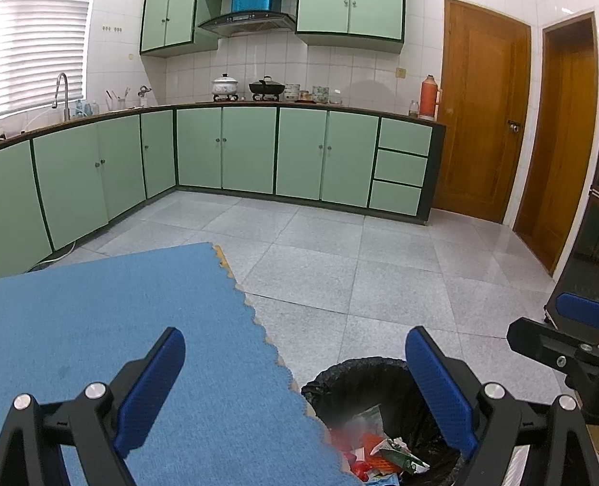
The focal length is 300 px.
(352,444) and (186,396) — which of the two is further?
(352,444)

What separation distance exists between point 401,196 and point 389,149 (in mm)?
355

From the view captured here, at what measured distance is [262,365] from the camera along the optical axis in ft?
0.997

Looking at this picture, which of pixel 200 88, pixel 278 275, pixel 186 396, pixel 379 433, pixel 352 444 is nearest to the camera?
pixel 186 396

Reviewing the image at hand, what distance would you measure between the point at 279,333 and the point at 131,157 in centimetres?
167.2

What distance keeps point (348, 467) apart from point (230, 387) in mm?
145

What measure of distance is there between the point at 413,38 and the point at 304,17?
0.963m

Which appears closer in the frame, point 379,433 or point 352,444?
point 352,444

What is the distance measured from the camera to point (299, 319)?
3.723ft

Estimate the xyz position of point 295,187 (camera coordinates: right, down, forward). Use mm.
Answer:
(-27, -424, 2229)

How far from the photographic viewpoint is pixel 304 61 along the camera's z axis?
225.8 cm

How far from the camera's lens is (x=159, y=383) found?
84mm

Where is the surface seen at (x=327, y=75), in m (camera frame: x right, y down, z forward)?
(0.247, -1.470, 2.278)

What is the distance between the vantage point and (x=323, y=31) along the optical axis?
5.729 feet

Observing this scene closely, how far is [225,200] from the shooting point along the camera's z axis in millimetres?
2301

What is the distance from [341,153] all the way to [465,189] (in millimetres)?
1297

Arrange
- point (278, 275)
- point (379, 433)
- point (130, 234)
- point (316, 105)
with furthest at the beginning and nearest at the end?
point (316, 105), point (130, 234), point (278, 275), point (379, 433)

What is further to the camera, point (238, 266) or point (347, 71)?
point (347, 71)

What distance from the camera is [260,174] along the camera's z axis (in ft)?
7.386

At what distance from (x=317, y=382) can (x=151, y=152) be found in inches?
85.47

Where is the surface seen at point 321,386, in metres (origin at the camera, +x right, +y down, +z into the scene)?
(0.042, 0.274, 0.516)

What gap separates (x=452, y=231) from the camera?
2.061 metres

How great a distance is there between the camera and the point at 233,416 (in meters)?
0.243
